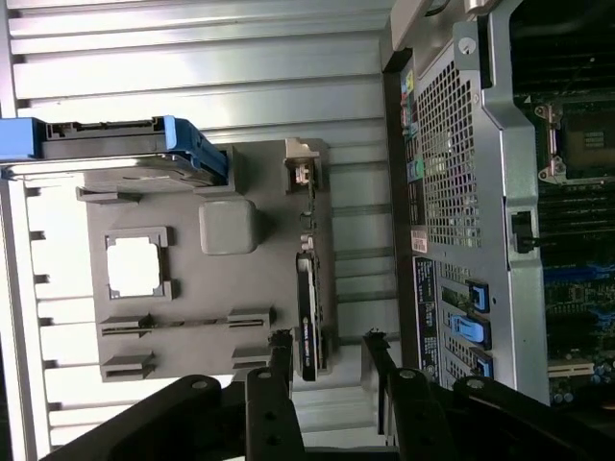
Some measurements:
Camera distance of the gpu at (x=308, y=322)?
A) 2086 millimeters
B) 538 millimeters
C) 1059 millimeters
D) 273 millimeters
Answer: D) 273 millimeters
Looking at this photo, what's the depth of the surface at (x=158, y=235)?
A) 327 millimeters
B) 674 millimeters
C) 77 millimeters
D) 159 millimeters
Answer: A) 327 millimeters
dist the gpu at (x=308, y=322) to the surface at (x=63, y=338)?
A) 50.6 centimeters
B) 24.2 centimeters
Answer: B) 24.2 centimeters
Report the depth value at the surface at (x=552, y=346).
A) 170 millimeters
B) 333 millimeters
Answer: B) 333 millimeters
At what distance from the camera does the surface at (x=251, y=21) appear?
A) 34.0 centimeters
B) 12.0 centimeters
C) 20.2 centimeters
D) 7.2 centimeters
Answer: A) 34.0 centimeters
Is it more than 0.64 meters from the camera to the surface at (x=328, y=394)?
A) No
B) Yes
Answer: A) No
